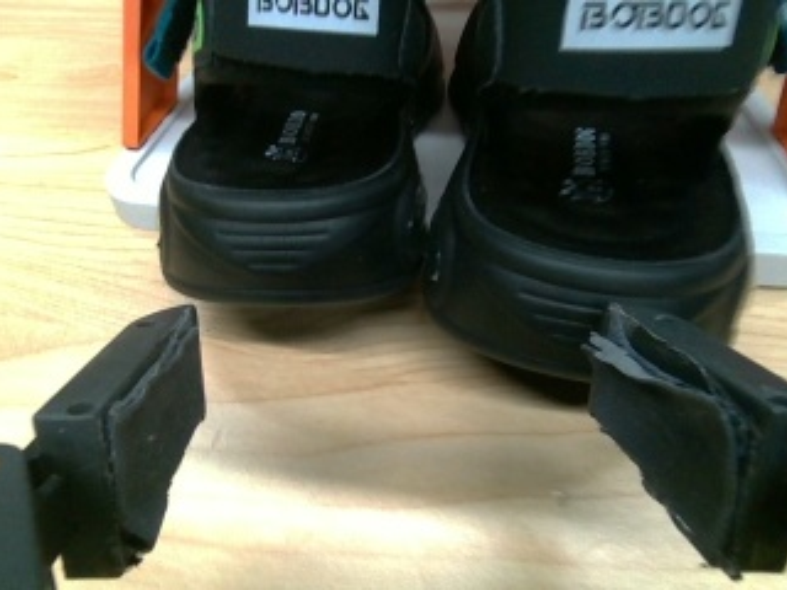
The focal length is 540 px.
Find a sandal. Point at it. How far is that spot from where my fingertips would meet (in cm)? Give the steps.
Where the fingertips would meet: at (393, 325), depth ≈ 11.2 cm
Sandal: at (589, 220), depth ≈ 12.1 cm
Forward = object depth - fingertip depth = 12.1 - 11.2 = 0.9 cm
Right of the fingertips ≈ 4.5 cm
Down from the fingertips ≈ -2.3 cm
Distance = √(forward² + right² + down²) = √(0.9² + 4.5² + (-2.3)²) = 5.1 cm
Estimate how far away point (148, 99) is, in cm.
20.5
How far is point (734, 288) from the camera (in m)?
0.12
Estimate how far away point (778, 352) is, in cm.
14.2
